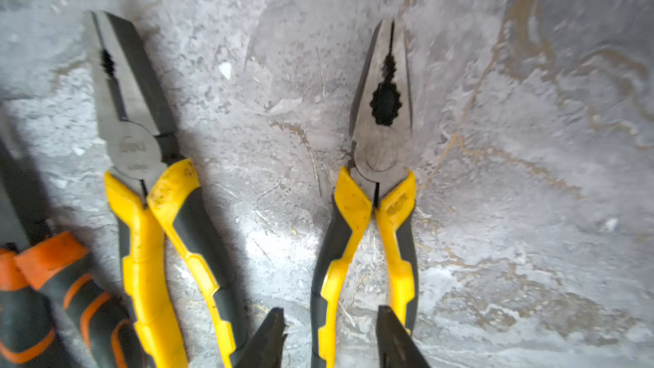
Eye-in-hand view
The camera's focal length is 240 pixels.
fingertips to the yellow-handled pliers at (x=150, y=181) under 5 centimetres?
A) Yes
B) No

B

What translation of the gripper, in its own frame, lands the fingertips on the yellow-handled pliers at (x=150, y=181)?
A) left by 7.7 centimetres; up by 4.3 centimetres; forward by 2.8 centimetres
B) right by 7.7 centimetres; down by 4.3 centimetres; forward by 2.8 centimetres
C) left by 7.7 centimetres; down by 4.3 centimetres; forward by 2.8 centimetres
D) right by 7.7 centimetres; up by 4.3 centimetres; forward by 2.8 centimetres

A

